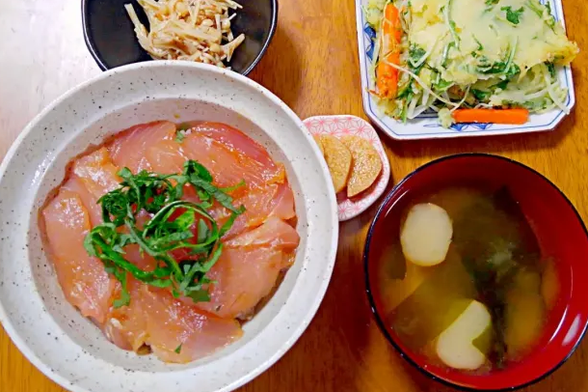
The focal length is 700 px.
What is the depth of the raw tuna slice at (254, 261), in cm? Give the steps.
Edge pixels: (276, 217), (224, 316)
Real size ≈ 5.4 cm
Size in pixels = √((276 − 224)² + (316 − 217)²) = 112 px
Distance = focal length × real size ÷ size in pixels = 700 × 5.4 ÷ 112 = 33.8 cm
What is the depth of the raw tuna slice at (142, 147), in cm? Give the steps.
Edge pixels: (108, 150), (183, 151)
Real size ≈ 3.8 cm
Size in pixels = √((183 − 108)² + (151 − 150)²) = 75 px
Distance = focal length × real size ÷ size in pixels = 700 × 3.8 ÷ 75 = 35.5 cm
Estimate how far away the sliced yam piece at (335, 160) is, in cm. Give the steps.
Edge pixels: (318, 134), (341, 192)
Real size ≈ 3.7 cm
Size in pixels = √((341 − 318)² + (192 − 134)²) = 62 px
Distance = focal length × real size ÷ size in pixels = 700 × 3.7 ÷ 62 = 41.8 cm
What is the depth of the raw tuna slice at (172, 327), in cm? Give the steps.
Edge pixels: (129, 291), (241, 335)
Real size ≈ 5.7 cm
Size in pixels = √((241 − 129)² + (335 − 291)²) = 120 px
Distance = focal length × real size ÷ size in pixels = 700 × 5.7 ÷ 120 = 33.2 cm
